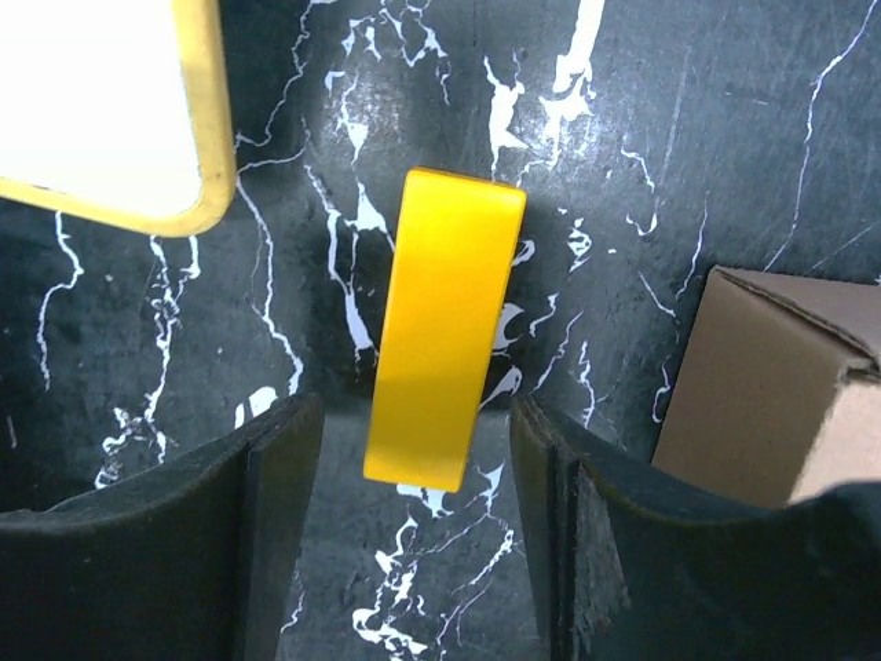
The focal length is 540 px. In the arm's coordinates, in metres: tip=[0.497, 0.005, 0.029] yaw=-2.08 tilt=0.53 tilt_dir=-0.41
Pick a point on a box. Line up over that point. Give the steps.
Box: at (772, 423)
Spot straight below the gripper: (412, 396)
Error right in the picture ~ 0.076 m
Error up in the picture ~ 0.014 m (as if seen from straight overhead; perspective puts the point's pixel below the landing spot)
Picture right, in the arm's axes = (cos(yaw), sin(yaw)) = (cos(-2.08), sin(-2.08)) = (-0.487, -0.873)
Picture up, in the arm's axes = (-sin(yaw), cos(yaw)) = (0.873, -0.487)
Move = error right * picture right + error up * picture up = 0.076 * (-0.487, -0.873) + 0.014 * (0.873, -0.487) = (-0.025, -0.073) m
Target = tip + move = (0.497, 0.005) + (-0.025, -0.073) = (0.472, -0.068) m
Distance to move = sqrt((-0.025)**2 + (-0.073)**2) = 0.077 m
Lined up before the move (within 0.02 m)? 0.077 >= 0.02, so no
